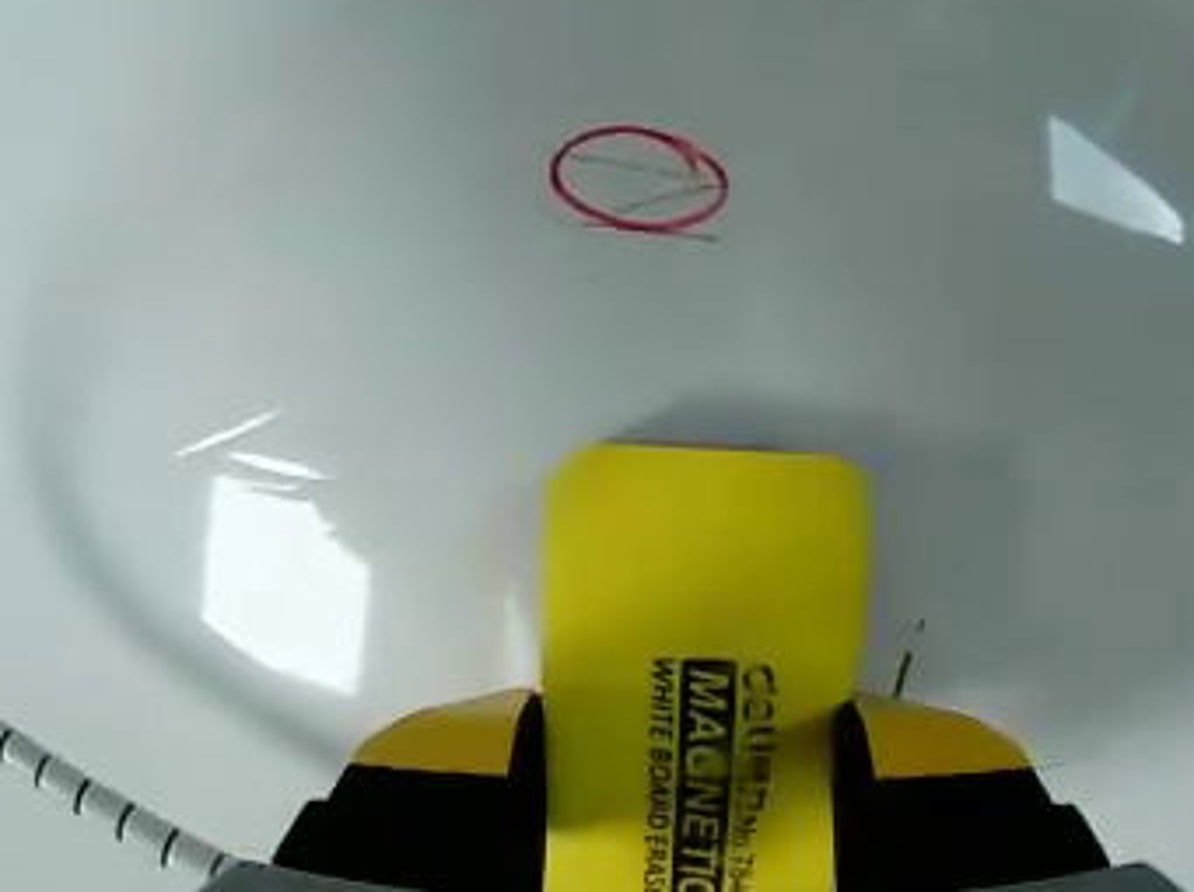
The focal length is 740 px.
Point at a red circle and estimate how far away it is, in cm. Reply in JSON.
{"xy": [684, 148], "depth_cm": 14.1}
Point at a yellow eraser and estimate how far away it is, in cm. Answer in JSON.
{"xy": [709, 568], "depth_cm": 10.1}
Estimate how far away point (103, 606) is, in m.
0.125
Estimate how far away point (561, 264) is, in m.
0.138
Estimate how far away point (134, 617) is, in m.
0.125
